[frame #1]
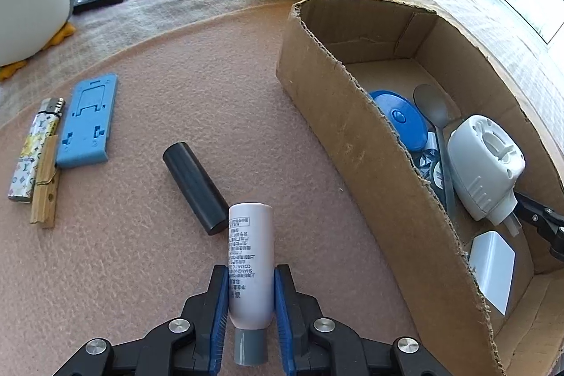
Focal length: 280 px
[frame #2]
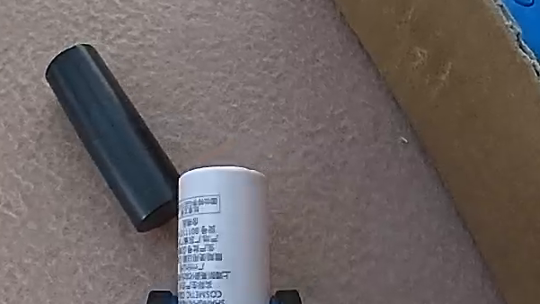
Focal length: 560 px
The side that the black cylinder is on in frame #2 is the left.
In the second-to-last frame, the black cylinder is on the left.
